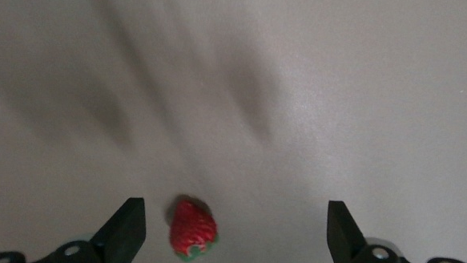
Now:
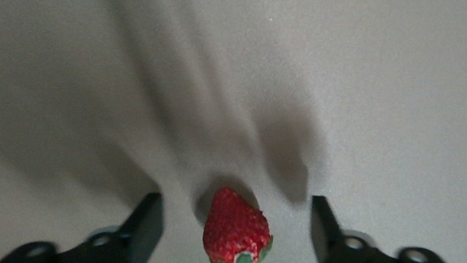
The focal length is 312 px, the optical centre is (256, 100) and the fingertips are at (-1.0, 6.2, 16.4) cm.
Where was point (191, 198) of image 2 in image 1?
[160, 210]
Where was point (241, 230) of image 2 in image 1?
[192, 230]
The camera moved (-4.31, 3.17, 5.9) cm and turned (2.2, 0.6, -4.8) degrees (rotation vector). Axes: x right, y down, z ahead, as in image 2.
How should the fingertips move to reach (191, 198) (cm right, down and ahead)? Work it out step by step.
In image 1: (160, 210)
Lens distortion: small
With the camera's turn undone = (160, 210) rotated by (-2.2, -0.6, 4.8) degrees = (145, 215)
Shift in x = 145 - 191 = -46 px
Pixels from centre = 145 - 256 = -111 px
Depth = (focal length * move right - pixels from centre * move ahead) / shift = (312 * (-4.31) - (-111) * 5.9) / (-46) = (-1344.72 - (-654.9)) / (-46) = -689.82 / (-46) = 15.0 cm
Right of the camera = (x - centre x) * depth / focal length = (191 - 256) * 15.0 / 312 = -3.1 cm
Down from the camera = (y - centre y) * depth / focal length = (198 - 100) * 15.0 / 312 = 4.7 cm
Offset = (right, down, depth) - fingertips = (-3.1, 4.7, 15.0) - (-1.0, 6.2, 16.4) = (-2.1, -1.5, -1.4) cm
Would the fingertips close on that exact spot? maybe
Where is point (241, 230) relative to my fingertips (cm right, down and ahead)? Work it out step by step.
In image 1: (192, 230)
Lens distortion: small
With the camera's turn undone = (192, 230) rotated by (-2.2, -0.6, 4.8) degrees = (176, 239)
Shift in x = 176 - 241 = -65 px
Pixels from centre = 176 - 256 = -80 px
Depth = (focal length * move right - pixels from centre * move ahead) / shift = (312 * (-4.31) - (-80) * 5.9) / (-65) = (-1344.72 - (-472)) / (-65) = -872.72 / (-65) = 13.4 cm
Right of the camera = (x - centre x) * depth / focal length = (241 - 256) * 13.4 / 312 = -0.6 cm
Down from the camera = (y - centre y) * depth / focal length = (230 - 100) * 13.4 / 312 = 5.6 cm
Offset = (right, down, depth) - fingertips = (-0.6, 5.6, 13.4) - (-1.0, 6.2, 16.4) = (0.4, -0.6, -3.0) cm
Would the fingertips close on that exact spot? maybe
